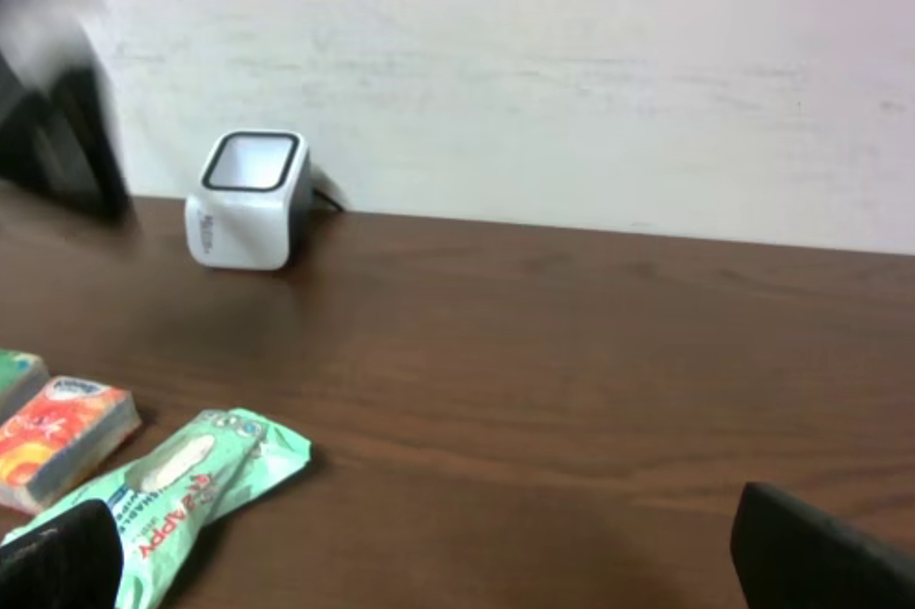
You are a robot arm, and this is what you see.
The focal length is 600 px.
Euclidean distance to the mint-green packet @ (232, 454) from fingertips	9 inches.
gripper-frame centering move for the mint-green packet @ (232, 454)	Left 4 inches and down 4 inches.
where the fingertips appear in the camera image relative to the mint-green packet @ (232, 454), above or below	Below.
